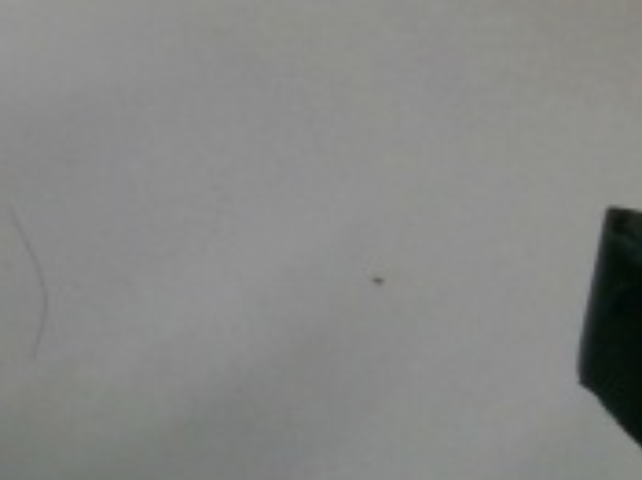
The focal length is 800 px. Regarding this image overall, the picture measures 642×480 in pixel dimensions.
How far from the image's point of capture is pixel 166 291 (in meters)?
0.145

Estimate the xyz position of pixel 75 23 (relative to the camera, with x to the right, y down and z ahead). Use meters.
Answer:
(-0.057, -0.051, 0.179)

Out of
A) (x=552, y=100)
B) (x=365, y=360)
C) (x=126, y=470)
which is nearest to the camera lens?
(x=126, y=470)

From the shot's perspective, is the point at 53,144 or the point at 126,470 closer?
the point at 126,470

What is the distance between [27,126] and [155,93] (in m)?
0.030

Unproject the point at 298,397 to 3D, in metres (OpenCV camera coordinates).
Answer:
(-0.004, 0.027, 0.141)

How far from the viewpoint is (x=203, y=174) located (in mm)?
163

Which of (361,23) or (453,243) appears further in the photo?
(361,23)

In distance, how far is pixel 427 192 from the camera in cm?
17.6

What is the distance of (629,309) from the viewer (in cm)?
8.7

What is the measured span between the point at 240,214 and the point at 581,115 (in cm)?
8.9

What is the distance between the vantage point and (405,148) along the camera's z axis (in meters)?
0.182

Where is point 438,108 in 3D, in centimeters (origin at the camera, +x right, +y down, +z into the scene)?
(2.6, -3.1, 19.2)

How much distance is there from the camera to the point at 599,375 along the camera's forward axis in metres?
0.093

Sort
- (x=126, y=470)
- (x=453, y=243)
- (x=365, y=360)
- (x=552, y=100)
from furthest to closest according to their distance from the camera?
(x=552, y=100) → (x=453, y=243) → (x=365, y=360) → (x=126, y=470)

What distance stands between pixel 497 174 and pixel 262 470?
87mm

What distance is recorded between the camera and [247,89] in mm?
180

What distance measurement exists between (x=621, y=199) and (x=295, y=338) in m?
0.083

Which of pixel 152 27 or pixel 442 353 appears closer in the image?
pixel 442 353

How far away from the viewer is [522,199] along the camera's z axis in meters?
0.181

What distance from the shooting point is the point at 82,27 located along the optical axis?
0.179 m

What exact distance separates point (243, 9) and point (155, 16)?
22 mm
